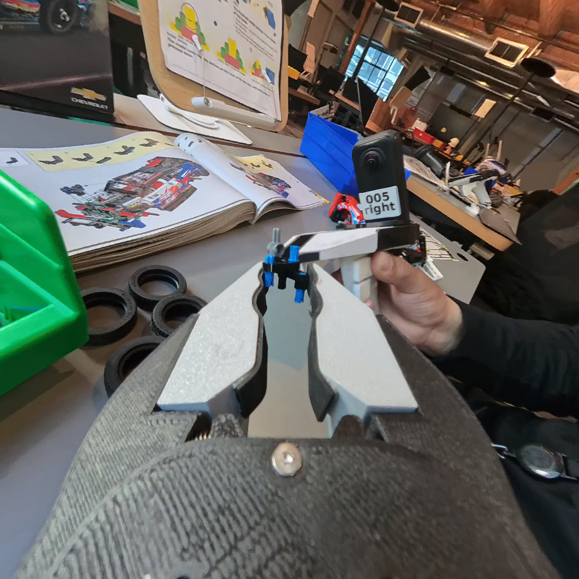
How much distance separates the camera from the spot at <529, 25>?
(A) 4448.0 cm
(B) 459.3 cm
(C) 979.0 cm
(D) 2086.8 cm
B
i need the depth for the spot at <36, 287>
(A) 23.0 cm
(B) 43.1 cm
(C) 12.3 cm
C
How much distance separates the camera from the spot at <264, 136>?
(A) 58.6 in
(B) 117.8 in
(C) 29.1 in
C
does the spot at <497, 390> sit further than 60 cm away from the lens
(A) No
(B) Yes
A
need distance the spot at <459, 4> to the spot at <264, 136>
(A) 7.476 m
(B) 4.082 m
A
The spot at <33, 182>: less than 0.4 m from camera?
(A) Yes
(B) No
A
